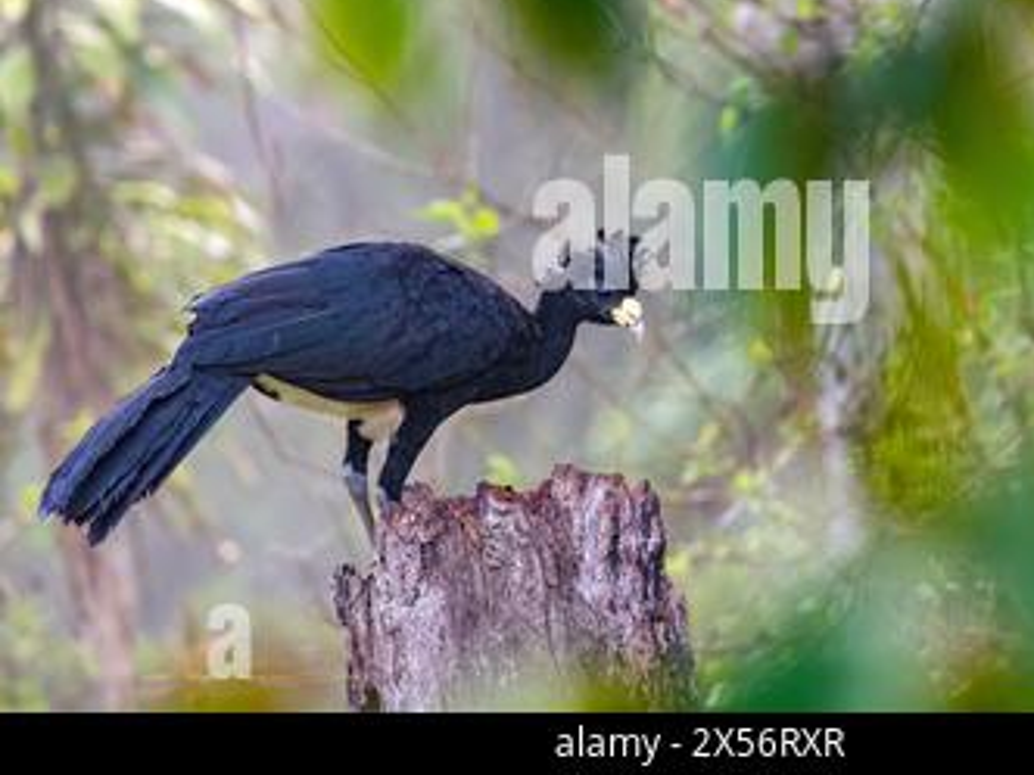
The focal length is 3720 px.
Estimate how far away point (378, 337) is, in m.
4.92
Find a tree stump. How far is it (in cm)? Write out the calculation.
Position in the image: (515, 599)
Edge pixels: (337, 617), (671, 586)
Size in pixels = sqrt((671 - 337)^2 + (617 - 586)^2) = 335 px
Real size: about 41.9 cm
Distance = focal length * real size / size in pixels = 3720 * 41.9 / 335 = 465.3 cm
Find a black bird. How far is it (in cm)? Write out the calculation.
Position in the image: (347, 365)
Edge pixels: (54, 471), (633, 272)
Size in pixels = sqrt((633 - 54)^2 + (471 - 272)^2) = 612 px
Real size: about 81.0 cm
Distance = focal length * real size / size in pixels = 3720 * 81.0 / 612 = 492.4 cm
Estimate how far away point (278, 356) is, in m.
4.85
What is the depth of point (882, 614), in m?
2.58
